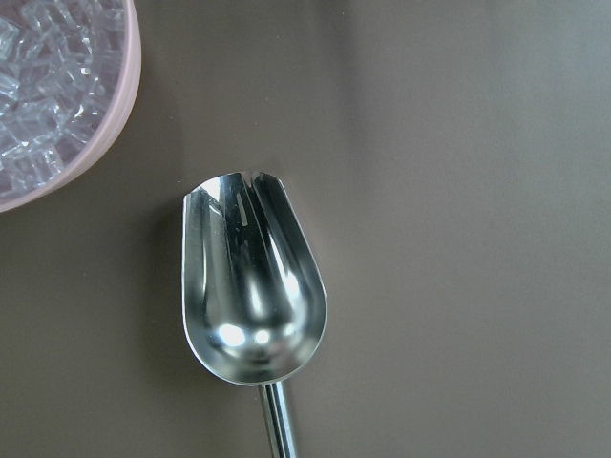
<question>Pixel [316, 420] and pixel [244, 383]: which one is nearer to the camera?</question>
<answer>pixel [244, 383]</answer>
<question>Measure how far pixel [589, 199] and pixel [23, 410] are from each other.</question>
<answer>approx. 47.0 cm</answer>
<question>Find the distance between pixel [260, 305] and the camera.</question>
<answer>approx. 31.6 cm</answer>
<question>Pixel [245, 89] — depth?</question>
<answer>approx. 33.0 cm</answer>
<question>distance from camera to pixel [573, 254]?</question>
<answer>approx. 34.9 cm</answer>
